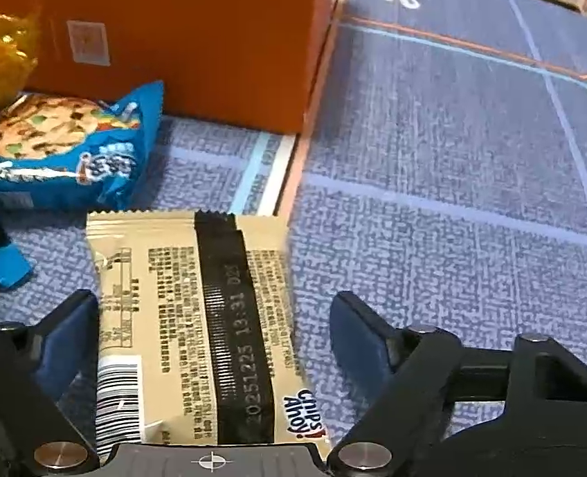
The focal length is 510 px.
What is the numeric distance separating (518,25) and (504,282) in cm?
27.0

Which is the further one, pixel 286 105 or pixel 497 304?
pixel 286 105

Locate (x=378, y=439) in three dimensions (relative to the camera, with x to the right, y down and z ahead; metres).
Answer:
(0.012, 0.027, 0.066)

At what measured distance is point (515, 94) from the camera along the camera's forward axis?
0.943ft

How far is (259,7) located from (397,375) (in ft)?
0.513

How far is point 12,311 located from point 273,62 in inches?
5.57

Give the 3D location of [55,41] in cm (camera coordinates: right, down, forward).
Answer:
(-11.0, -9.1, 21.0)

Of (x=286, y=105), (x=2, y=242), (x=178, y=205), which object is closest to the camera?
(x=2, y=242)

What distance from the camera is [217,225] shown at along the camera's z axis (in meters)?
0.169

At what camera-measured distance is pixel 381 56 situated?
0.968 ft

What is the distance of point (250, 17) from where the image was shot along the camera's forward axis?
7.51 inches

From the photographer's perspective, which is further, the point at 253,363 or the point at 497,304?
the point at 497,304

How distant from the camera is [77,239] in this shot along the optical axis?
0.181 meters

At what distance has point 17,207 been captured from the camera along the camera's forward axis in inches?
6.87

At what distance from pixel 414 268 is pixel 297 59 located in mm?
95

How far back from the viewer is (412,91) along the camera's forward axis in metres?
0.273

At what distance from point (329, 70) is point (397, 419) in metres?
0.238

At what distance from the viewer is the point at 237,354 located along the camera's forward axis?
137 mm

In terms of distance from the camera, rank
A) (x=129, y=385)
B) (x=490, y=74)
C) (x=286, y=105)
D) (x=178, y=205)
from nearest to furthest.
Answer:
(x=129, y=385)
(x=178, y=205)
(x=286, y=105)
(x=490, y=74)

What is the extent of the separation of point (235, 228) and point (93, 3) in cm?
11.9

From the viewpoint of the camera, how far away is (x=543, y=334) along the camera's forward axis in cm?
17.6

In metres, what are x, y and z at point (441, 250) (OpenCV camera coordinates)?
(0.059, 0.005, 0.199)

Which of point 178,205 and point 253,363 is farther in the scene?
point 178,205
